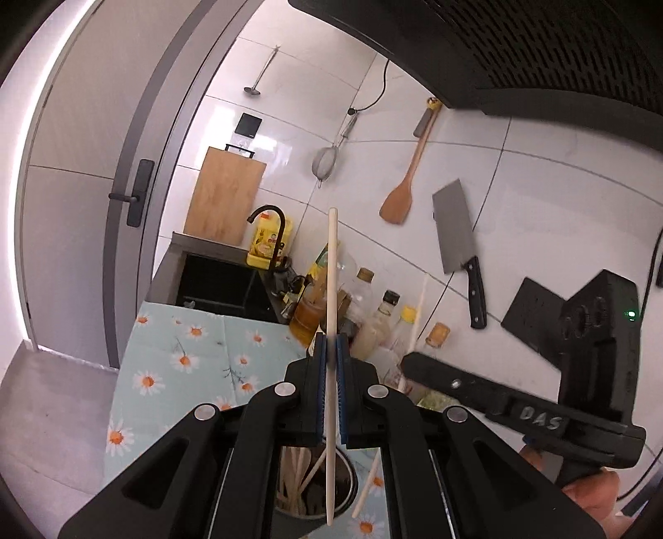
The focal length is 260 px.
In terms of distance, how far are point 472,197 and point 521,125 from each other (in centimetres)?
20.1

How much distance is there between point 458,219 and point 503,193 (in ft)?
0.353

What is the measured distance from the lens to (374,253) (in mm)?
666

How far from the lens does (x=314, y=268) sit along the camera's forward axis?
0.768m

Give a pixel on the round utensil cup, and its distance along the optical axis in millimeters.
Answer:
(350, 485), 180 millimeters

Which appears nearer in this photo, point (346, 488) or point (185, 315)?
point (346, 488)

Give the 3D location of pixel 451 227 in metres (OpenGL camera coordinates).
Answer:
(0.232, 0.096, -0.457)

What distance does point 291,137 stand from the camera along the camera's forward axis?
3.106 ft

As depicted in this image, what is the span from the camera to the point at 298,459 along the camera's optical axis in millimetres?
211

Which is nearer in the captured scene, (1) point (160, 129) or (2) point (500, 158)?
(2) point (500, 158)

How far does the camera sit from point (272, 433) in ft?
0.195

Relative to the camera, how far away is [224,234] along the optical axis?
992 millimetres

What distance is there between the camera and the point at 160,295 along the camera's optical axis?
57.7cm

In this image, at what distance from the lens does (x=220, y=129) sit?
815 millimetres

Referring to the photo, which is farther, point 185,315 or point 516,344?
point 185,315

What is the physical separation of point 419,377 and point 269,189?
1024 mm

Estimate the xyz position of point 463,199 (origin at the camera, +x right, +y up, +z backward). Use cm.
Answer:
(25.4, 15.0, -43.4)

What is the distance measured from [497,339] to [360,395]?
1.252 feet

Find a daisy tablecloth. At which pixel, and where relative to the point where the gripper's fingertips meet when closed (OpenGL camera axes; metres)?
(182, 365), offset (-0.291, -0.136, -0.282)
